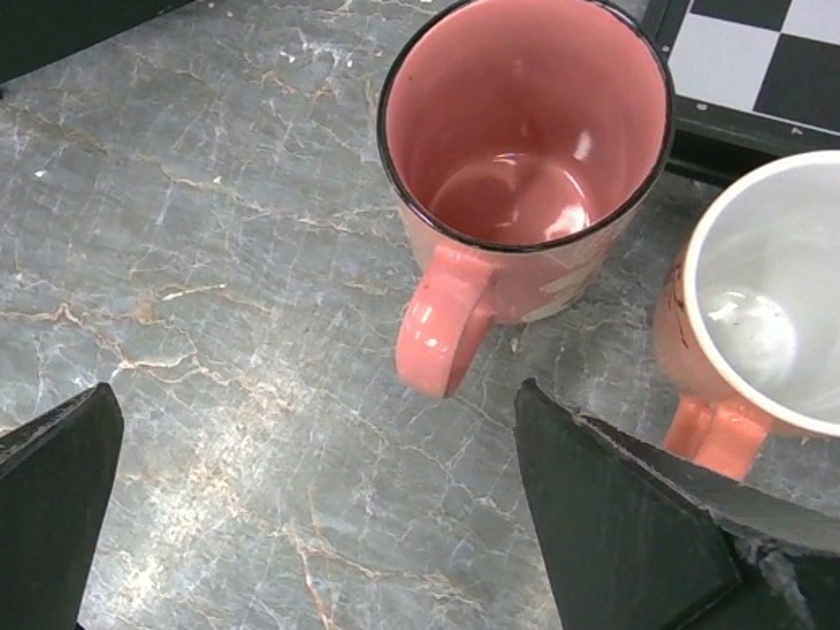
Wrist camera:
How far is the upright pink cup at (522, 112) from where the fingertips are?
~181mm
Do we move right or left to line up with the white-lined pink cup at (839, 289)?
right
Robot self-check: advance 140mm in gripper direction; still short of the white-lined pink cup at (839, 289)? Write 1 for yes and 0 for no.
0
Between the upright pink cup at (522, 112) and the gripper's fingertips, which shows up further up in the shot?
the upright pink cup at (522, 112)
